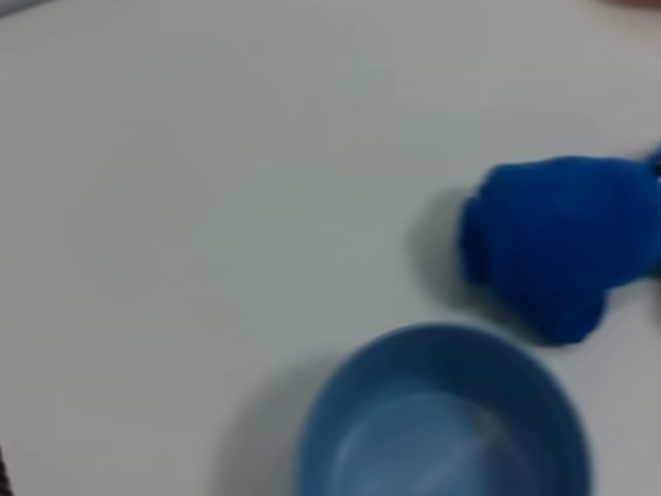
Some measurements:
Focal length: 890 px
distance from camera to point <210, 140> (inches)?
18.8 in.

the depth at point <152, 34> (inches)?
20.1 in.

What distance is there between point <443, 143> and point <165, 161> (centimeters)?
14.7 cm.

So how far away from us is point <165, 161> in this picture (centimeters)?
47.2 cm.

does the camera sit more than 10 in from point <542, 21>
Yes.

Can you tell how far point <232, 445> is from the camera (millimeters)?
403 mm.

